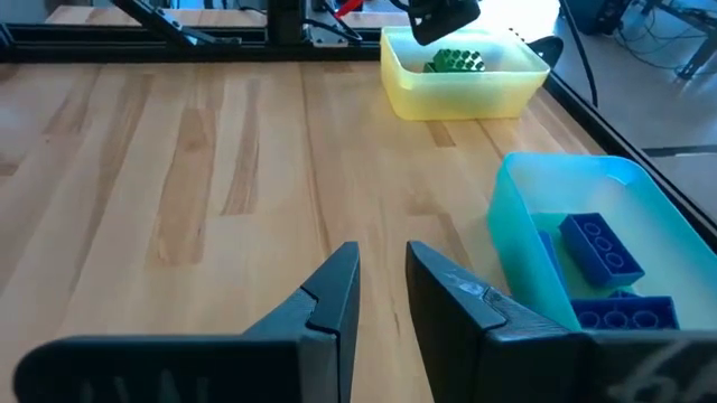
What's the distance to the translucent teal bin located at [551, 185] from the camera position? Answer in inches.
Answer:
12.9 inches
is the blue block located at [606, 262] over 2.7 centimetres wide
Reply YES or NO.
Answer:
YES
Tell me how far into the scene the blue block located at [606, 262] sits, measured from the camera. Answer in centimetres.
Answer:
29.2 centimetres
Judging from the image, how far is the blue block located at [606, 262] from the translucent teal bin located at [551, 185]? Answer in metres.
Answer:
0.078 metres
